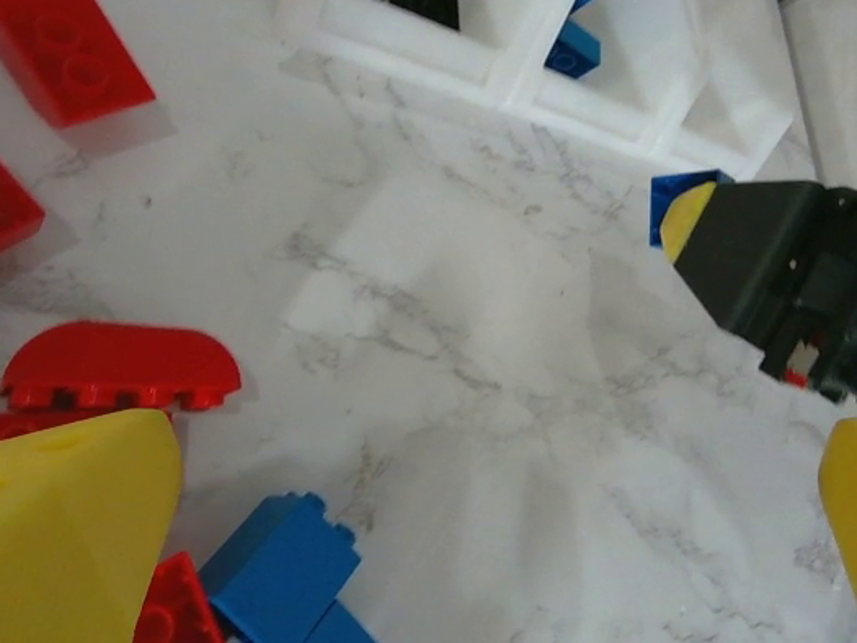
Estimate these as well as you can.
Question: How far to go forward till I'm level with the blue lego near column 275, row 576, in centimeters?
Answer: 5.2 cm.

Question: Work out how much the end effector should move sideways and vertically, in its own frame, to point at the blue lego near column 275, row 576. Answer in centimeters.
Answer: 7.0 cm left / 11.4 cm down.

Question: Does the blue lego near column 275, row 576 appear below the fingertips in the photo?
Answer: Yes.

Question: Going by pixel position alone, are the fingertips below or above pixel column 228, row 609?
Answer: Above.

